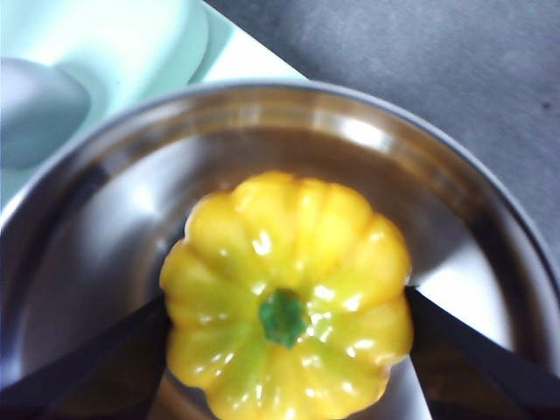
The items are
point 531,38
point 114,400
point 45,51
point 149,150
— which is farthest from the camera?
point 531,38

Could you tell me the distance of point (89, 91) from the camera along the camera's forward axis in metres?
0.147

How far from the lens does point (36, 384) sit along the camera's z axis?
74mm

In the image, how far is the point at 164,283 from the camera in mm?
107

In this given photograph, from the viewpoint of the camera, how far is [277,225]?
0.326 ft

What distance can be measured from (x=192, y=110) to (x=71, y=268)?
0.066m

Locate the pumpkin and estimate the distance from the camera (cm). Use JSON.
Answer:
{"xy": [287, 292], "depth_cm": 9.7}

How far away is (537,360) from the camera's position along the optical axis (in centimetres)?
10.8

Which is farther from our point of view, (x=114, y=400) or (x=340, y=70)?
(x=340, y=70)

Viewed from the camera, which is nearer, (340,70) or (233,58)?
(233,58)

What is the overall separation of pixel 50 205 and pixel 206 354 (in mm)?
63

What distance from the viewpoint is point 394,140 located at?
0.121 metres

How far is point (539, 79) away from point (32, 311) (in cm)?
27.6

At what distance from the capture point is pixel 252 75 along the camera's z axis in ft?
0.576

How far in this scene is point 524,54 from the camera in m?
0.235

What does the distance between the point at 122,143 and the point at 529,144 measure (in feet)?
0.746

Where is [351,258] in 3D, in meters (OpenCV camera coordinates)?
(0.016, 0.013, 0.099)

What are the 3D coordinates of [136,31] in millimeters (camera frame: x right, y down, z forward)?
(-56, -66, 147)
